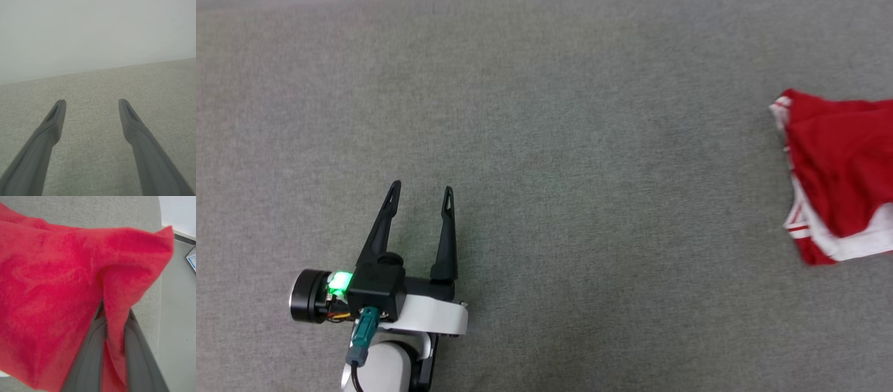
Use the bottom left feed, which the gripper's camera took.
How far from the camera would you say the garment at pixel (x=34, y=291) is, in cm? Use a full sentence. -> The z-distance from the camera to the garment at pixel (x=34, y=291) is 13.9 centimetres.
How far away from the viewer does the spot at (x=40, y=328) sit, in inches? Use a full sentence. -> From where the picture was taken, the spot at (x=40, y=328) is about 5.5 inches away.
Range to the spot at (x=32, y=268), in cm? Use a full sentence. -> The camera is separated from the spot at (x=32, y=268) by 13.8 centimetres.
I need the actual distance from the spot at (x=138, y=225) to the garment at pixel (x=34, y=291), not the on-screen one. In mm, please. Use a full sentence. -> In the real scene, the spot at (x=138, y=225) and the garment at pixel (x=34, y=291) are separated by 187 millimetres, point to point.
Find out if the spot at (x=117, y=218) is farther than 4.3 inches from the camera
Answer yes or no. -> Yes.
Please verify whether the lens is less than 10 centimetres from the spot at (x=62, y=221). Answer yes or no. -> No.
